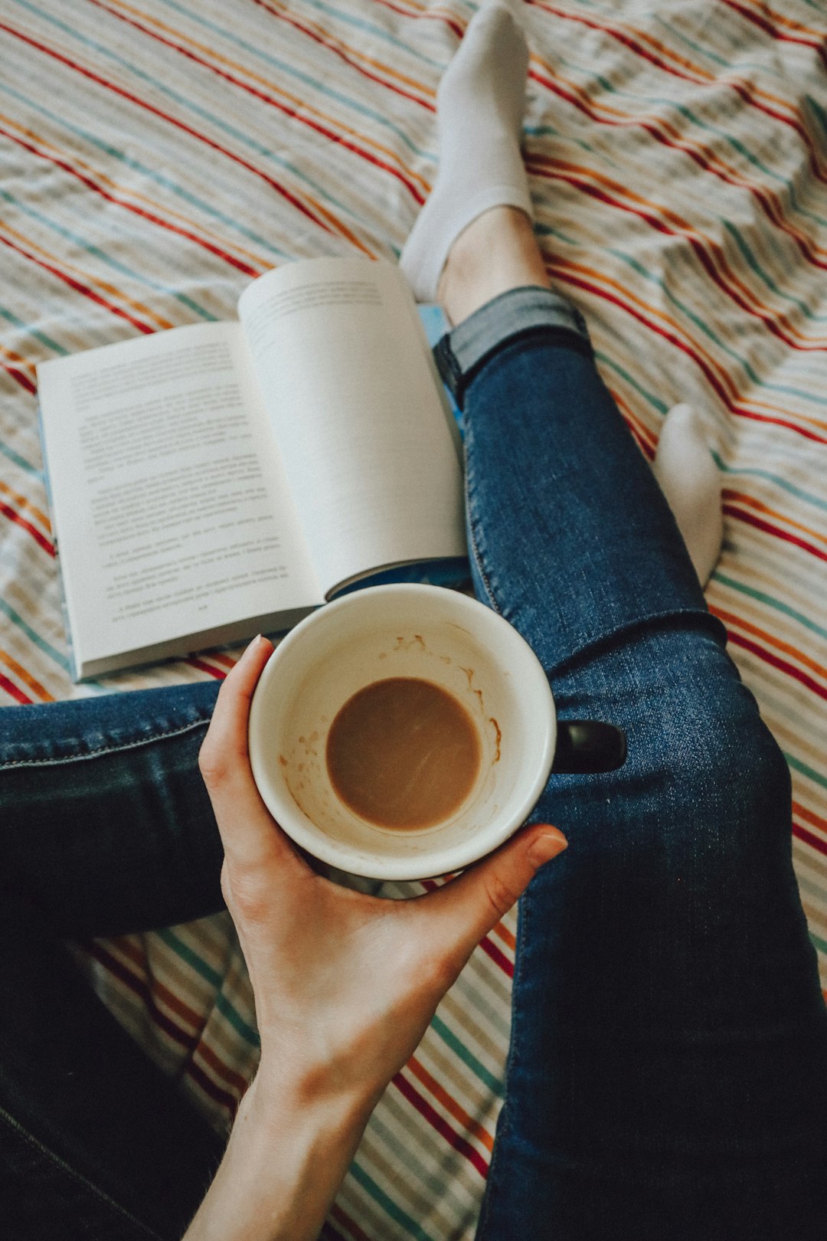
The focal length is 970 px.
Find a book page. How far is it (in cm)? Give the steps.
Position in the image: (168, 490)
Edge pixels: (143, 339), (190, 632)
Apparent size = √((190 - 143)² + (632 - 339)²) = 297 px
Real size ≈ 16.9 cm
Distance from the camera = focal length × real size / apparent size = 970 × 16.9 / 297 = 55.2 cm
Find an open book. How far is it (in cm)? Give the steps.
Position in the image: (246, 463)
Edge pixels: (63, 578), (428, 351)
Apparent size = √((428 - 63)² + (578 - 351)²) = 430 px
Real size ≈ 24.5 cm
Distance from the camera = focal length × real size / apparent size = 970 × 24.5 / 430 = 55.3 cm
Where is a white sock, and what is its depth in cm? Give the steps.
Position in the image: (691, 486)
Edge pixels: (676, 404), (706, 584)
Apparent size = √((706 - 676)² + (584 - 404)²) = 182 px
Real size ≈ 10.7 cm
Distance from the camera = focal length × real size / apparent size = 970 × 10.7 / 182 = 57.0 cm
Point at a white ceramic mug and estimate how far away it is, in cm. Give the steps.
Position in the image: (424, 656)
Edge pixels: (250, 730), (622, 734)
Apparent size = √((622 - 250)² + (734 - 730)²) = 372 px
Real size ≈ 14.9 cm
Distance from the camera = focal length × real size / apparent size = 970 × 14.9 / 372 = 38.9 cm
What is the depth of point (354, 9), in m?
0.70
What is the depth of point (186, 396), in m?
0.57
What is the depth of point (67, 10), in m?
0.68
